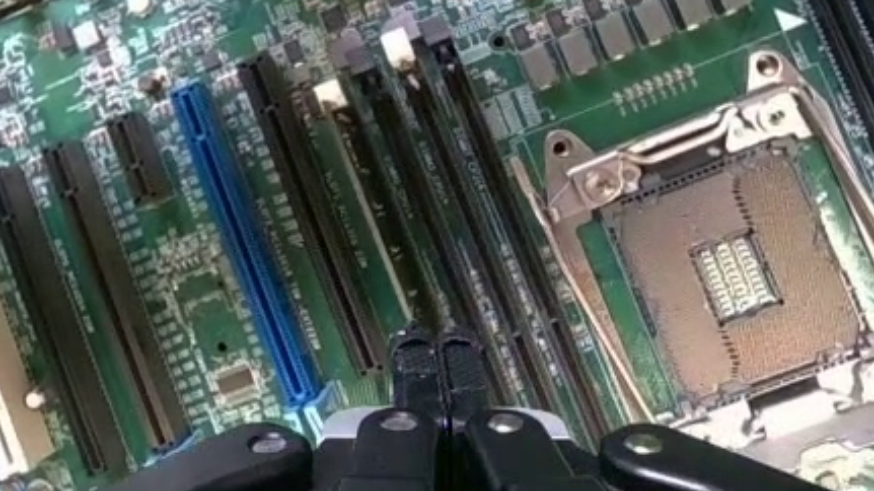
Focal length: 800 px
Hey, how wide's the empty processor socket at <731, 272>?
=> 1.9 inches.
